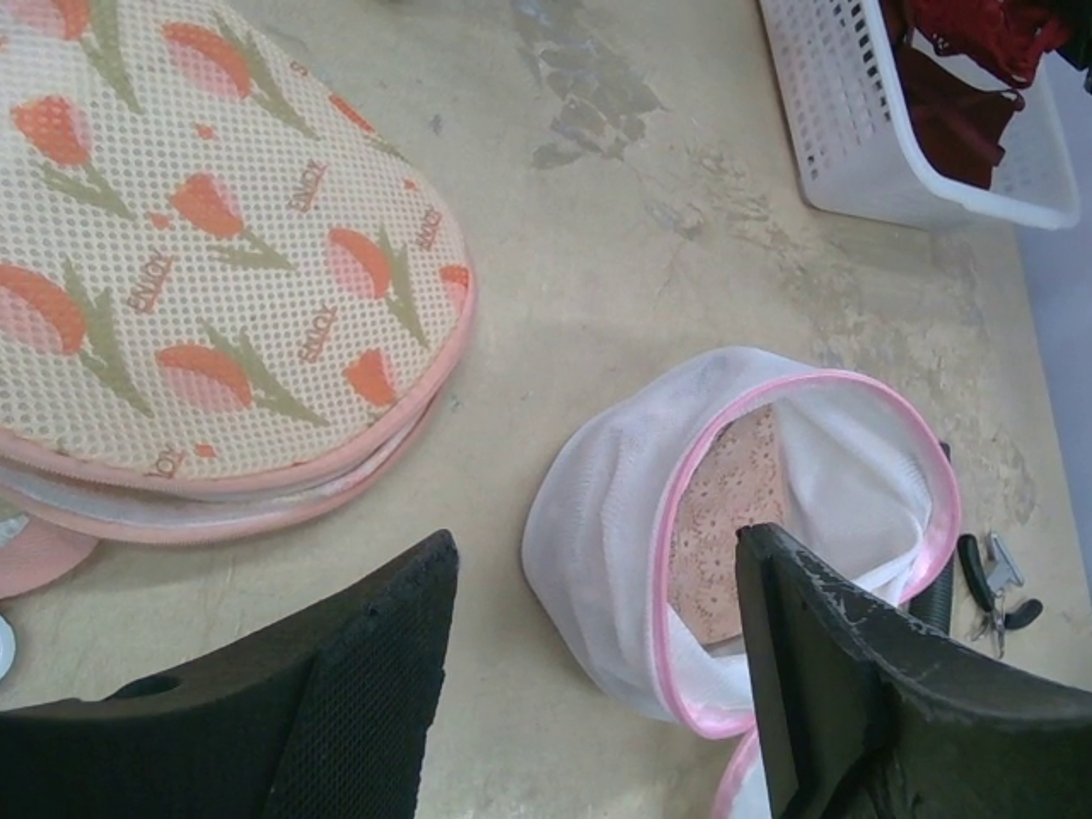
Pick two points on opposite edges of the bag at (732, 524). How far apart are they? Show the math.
Real size ≈ 16.6 cm
Endpoints: (575, 655), (891, 392)
Size in the image = √((891 - 575)² + (655 - 392)²) = 411 px
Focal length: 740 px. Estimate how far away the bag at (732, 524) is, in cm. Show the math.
Distance = focal length · real size / size in the image = 740 · 16.6 / 411 = 29.9 cm
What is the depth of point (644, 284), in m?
0.410
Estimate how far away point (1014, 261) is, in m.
0.737
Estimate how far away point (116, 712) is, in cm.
5.9
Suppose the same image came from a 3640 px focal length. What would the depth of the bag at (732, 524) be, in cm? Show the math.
Distance = focal length · real size / size in the image = 3640 · 16.6 / 411 = 147.0 cm
